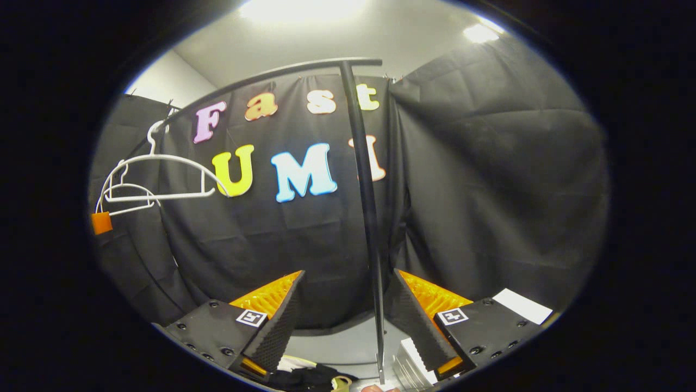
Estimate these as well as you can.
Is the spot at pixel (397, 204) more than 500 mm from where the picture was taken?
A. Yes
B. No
A.
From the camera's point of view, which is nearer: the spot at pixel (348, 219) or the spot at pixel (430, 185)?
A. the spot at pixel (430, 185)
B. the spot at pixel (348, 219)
A.
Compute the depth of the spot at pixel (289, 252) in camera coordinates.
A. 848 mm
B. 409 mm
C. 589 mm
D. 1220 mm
A.
